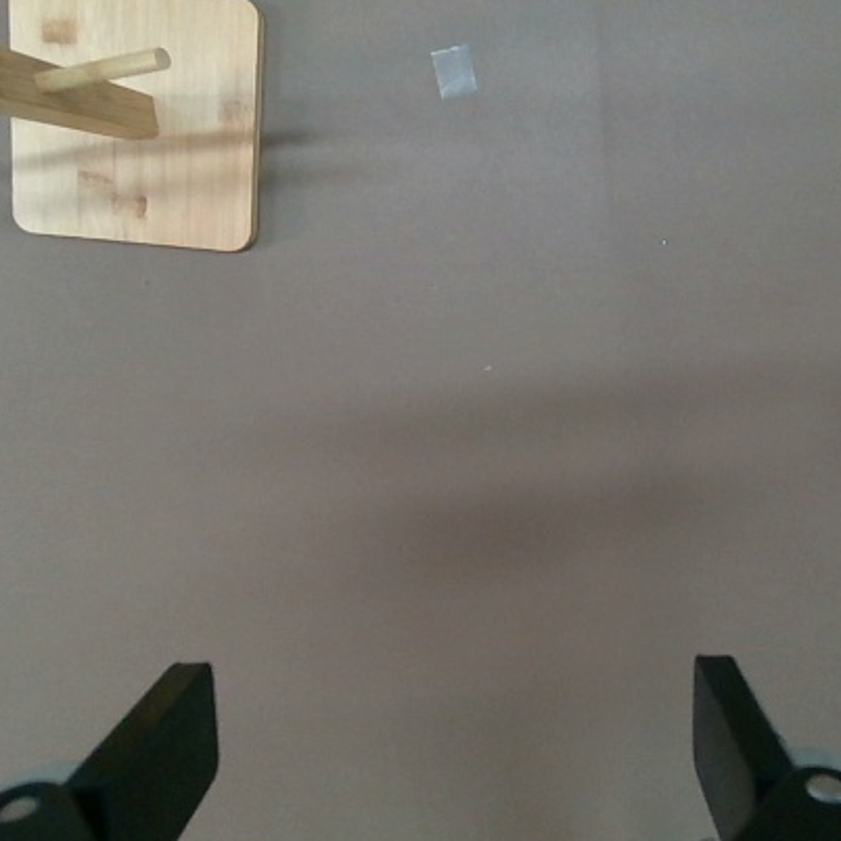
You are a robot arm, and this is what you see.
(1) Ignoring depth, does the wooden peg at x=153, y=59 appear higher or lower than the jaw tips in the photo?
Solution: Higher.
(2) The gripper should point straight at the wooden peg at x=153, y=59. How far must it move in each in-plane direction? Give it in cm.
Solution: 15.3cm left, then 18.6cm up.
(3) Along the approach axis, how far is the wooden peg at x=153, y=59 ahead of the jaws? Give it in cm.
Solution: Roughly 22.0cm.
